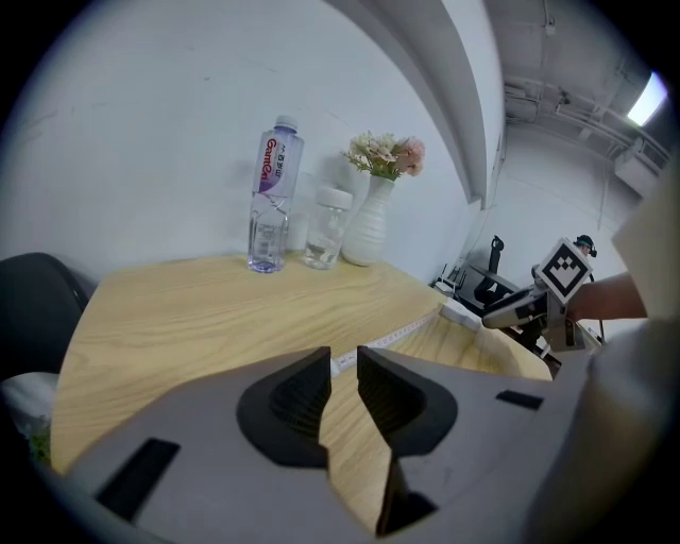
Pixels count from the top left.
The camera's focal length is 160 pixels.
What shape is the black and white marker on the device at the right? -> It is a square, tilted so that it looks like a diamond.
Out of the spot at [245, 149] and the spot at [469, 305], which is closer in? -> The spot at [245, 149].
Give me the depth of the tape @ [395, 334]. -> Roughly 7.8 inches.
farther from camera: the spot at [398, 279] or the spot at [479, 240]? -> The spot at [479, 240].
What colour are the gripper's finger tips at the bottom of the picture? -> black
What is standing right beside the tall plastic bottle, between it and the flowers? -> a clear jar with a white lid
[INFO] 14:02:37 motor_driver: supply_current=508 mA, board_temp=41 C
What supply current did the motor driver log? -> The motor driver logged a supply current of 508 mA.
